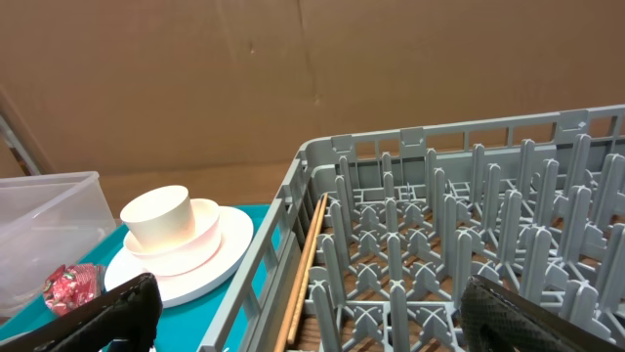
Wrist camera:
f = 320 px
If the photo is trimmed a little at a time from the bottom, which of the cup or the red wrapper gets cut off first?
The red wrapper.
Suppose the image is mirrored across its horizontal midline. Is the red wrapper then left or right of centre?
Left.
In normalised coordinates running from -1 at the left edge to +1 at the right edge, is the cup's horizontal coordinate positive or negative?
Negative.
